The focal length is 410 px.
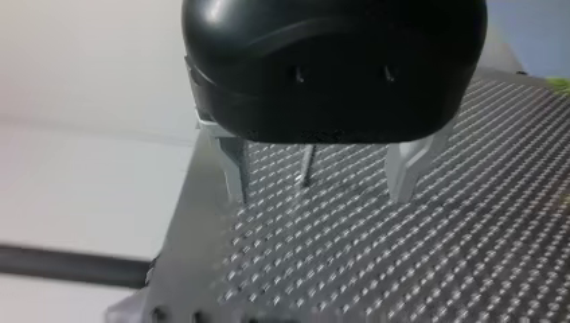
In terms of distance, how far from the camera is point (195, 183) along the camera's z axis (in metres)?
0.44

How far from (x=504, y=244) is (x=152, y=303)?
14.44 inches

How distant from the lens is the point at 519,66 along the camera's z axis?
39.12 inches

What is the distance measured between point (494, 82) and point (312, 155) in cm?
55.9

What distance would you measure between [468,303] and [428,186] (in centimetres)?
16.9

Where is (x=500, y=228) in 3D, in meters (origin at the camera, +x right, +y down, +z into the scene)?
(0.242, 0.061, 0.470)

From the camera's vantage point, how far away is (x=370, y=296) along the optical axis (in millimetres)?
363

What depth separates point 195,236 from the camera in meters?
0.38

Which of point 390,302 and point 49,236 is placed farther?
point 49,236

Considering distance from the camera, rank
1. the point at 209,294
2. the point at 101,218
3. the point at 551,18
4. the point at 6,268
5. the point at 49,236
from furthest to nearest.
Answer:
the point at 551,18, the point at 101,218, the point at 49,236, the point at 6,268, the point at 209,294

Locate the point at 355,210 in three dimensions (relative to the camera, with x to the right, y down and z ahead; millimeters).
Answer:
(73, 40, 449)

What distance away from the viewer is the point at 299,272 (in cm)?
37.0

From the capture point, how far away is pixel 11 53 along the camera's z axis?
31.39 inches

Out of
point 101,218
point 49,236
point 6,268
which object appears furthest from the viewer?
point 101,218

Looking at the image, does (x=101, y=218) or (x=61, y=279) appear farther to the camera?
(x=101, y=218)

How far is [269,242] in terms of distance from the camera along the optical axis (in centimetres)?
39.1

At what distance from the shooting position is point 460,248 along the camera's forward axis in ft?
1.42

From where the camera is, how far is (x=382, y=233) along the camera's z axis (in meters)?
0.43

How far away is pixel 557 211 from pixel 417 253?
0.23m

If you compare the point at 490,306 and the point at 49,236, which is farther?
the point at 49,236

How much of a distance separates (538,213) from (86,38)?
0.86m

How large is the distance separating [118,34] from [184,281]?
70.0cm

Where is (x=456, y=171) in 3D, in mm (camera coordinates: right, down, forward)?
(222, -4, 546)
